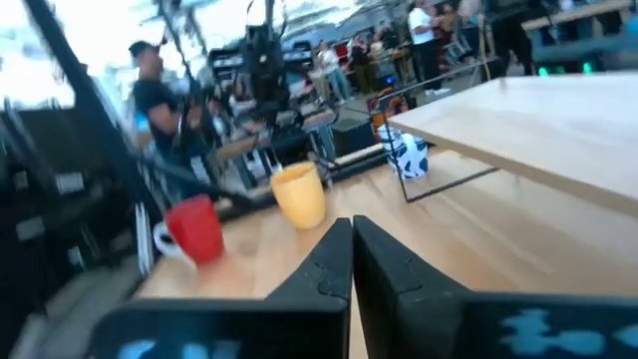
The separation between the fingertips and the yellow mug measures 17.5 in.
